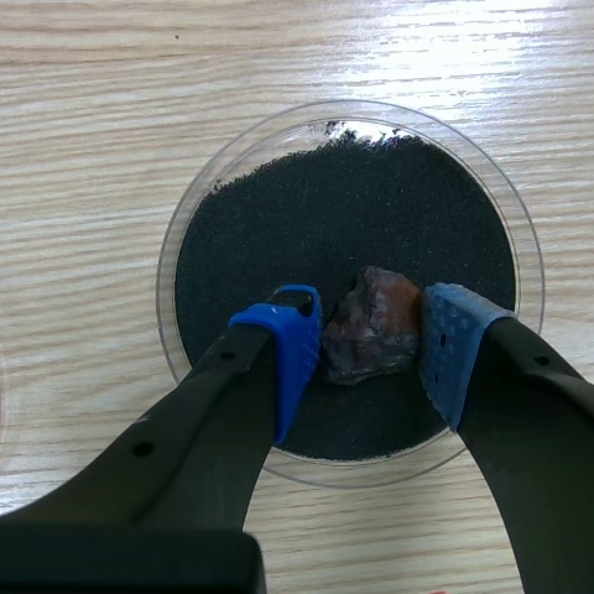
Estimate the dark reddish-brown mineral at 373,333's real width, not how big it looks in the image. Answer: 1.0 inches
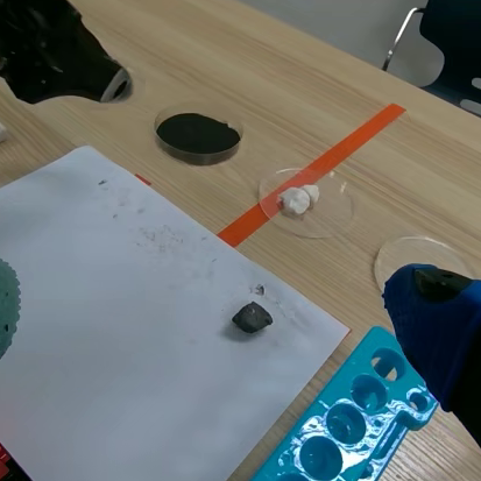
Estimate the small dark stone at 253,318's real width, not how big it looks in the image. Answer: 0.8 inches
